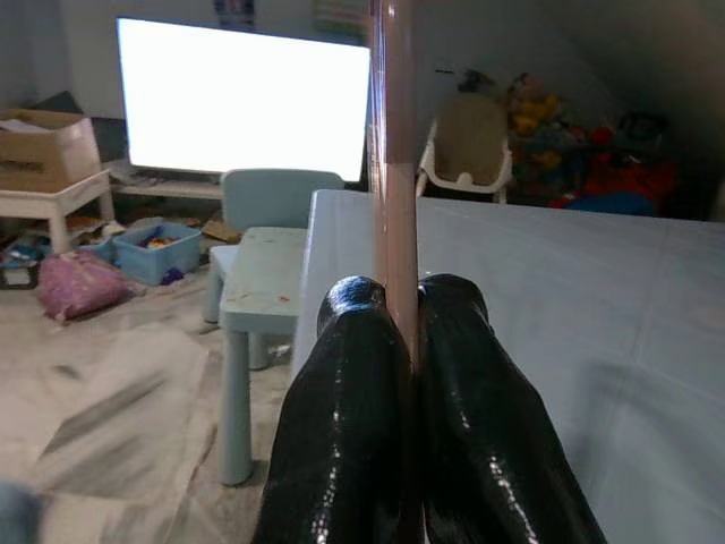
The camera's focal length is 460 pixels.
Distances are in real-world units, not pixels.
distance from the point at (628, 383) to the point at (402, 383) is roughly 10.9 inches
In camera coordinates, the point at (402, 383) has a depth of 2.8 inches.
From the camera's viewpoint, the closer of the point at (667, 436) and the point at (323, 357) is the point at (323, 357).
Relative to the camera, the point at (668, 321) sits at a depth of 15.1 inches.
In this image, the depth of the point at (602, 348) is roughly 12.9 inches.
